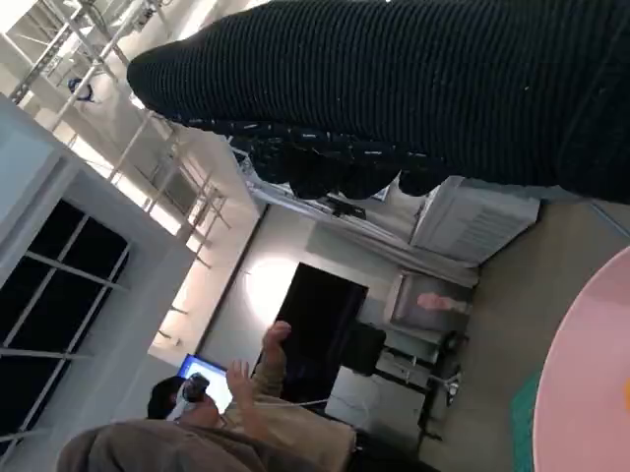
Question: distance camera the point at [313, 71]
Report lengths in metres. Return JSON.
Answer: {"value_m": 0.077}

Question: What's the distance from my viewpoint to the point at [553, 63]? Report lengths in metres. Return JSON.
Answer: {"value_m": 0.062}

Question: How far from the camera would you say the glove @ [412, 88] is? Report lengths in metres. Return JSON.
Answer: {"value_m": 0.072}

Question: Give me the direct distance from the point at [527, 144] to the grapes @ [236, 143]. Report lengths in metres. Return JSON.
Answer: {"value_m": null}

